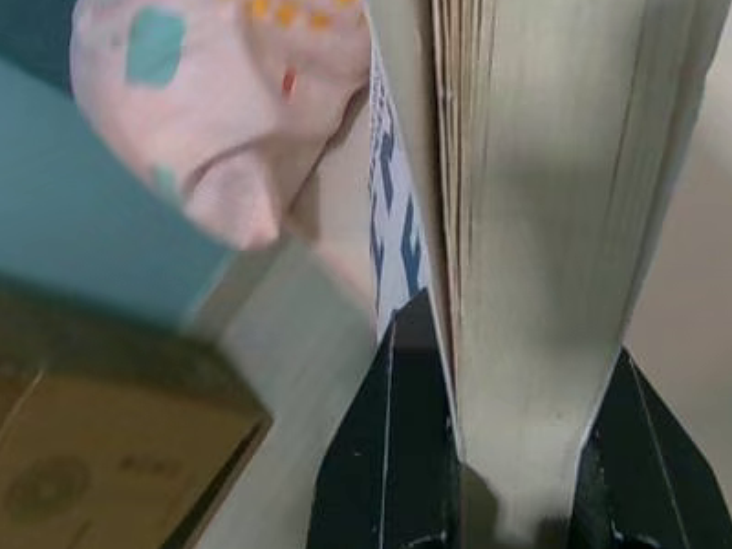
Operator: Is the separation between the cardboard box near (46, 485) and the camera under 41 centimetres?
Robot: No
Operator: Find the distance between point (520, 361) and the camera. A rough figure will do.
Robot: I'd estimate 7 centimetres.
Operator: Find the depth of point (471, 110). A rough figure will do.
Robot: I'd estimate 6 centimetres.
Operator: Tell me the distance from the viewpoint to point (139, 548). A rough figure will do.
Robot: About 101 centimetres from the camera.
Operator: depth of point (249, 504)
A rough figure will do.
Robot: It's 106 centimetres away.
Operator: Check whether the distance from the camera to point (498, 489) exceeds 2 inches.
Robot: Yes
